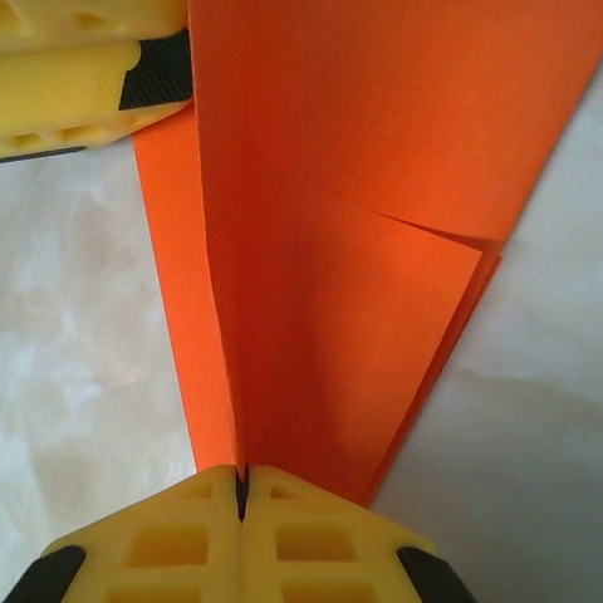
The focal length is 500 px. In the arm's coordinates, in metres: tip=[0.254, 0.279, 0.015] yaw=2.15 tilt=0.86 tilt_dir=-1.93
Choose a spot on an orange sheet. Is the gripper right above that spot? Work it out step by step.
Orange sheet: pixel (380, 137)
Spot straight below the gripper: (260, 489)
Offset right in the picture ~ 0.030 m
Offset up in the picture ~ 0.064 m
Picture right, in the arm's axes = (cos(yaw), sin(yaw)) = (cos(2.15), sin(2.15)) = (-0.547, 0.837)
Picture up, in the arm's axes = (-sin(yaw), cos(yaw)) = (-0.837, -0.547)
Move = offset right * picture right + offset up * picture up = 0.030 * (-0.547, 0.837) + 0.064 * (-0.837, -0.547) = (-0.070, -0.010) m
Target = tip + move = (0.254, 0.279) + (-0.070, -0.010) = (0.184, 0.269) m
Distance to move = sqrt((-0.070)**2 + (-0.010)**2) = 0.071 m
Lined up (within 0.02 m)? 0.071 >= 0.02, so no
